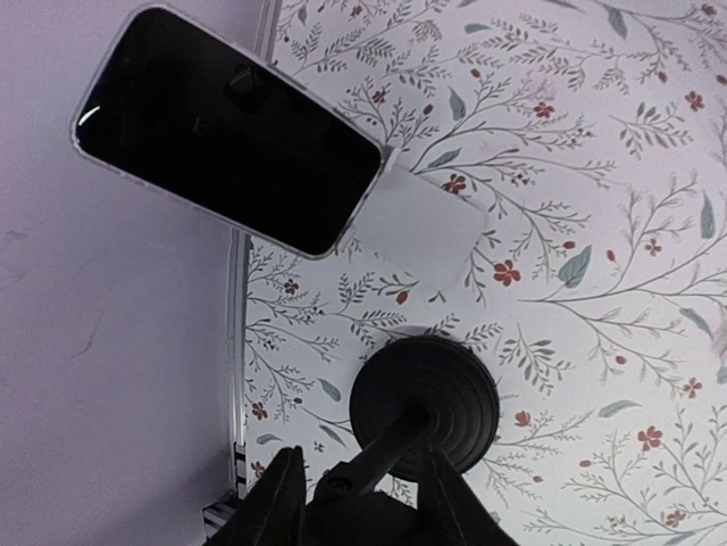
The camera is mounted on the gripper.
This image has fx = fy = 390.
the point at (409, 418) distance from lens:
254 millimeters.
which nearer the point at (292, 34) or the point at (51, 155):
The point at (51, 155).
the point at (28, 171) or the point at (139, 249) nearer camera:
The point at (28, 171).
camera-nearest of the point at (611, 287) and the point at (258, 303):
The point at (611, 287).
